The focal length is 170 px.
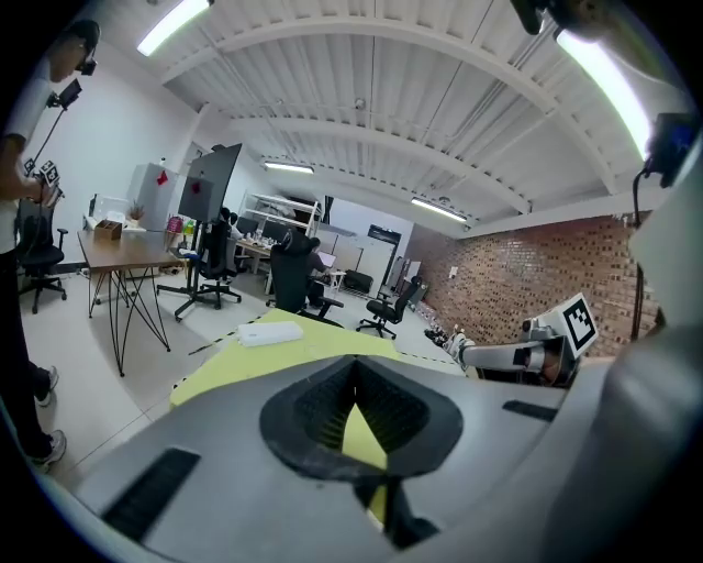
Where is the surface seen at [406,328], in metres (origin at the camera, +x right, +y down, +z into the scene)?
(1.157, 1.153, 3.325)

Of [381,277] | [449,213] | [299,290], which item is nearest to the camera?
[299,290]

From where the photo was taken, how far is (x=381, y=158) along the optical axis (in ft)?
8.544

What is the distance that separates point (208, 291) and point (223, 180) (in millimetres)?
1484

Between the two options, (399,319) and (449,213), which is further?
(449,213)

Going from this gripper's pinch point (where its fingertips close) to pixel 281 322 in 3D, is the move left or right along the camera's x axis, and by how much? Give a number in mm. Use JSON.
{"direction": "left", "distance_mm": 273}

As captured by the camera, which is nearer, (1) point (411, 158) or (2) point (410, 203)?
(1) point (411, 158)

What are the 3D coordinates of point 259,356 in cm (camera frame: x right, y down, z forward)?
(-26.5, 23.8, 41.1)

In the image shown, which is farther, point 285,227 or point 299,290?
point 285,227

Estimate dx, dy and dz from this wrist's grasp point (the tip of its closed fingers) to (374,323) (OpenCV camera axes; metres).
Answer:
(0.350, 0.773, 2.551)

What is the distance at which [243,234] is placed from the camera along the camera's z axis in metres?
3.301

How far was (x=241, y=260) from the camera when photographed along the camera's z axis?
1914 millimetres

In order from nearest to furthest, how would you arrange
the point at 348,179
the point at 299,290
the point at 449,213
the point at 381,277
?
the point at 299,290
the point at 449,213
the point at 348,179
the point at 381,277

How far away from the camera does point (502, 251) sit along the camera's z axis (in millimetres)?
2385

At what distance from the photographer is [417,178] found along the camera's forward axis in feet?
9.337

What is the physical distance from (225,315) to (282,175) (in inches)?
157.00

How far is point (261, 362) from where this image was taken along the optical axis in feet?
1.293

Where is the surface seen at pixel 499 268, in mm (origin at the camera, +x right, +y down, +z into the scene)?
(2596, -88, 2370)

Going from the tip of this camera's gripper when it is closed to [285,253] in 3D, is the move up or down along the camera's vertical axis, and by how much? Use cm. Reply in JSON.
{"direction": "up", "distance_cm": 19.4}

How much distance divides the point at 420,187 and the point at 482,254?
193.8cm

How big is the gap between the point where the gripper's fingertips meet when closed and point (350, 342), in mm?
617

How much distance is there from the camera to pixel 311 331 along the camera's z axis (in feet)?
2.170

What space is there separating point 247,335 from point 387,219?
18.796ft

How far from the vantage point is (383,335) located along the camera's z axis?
2.607 m

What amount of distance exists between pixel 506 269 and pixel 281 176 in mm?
5575

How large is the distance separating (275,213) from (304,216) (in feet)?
3.594

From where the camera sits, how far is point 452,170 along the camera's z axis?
195.7 centimetres
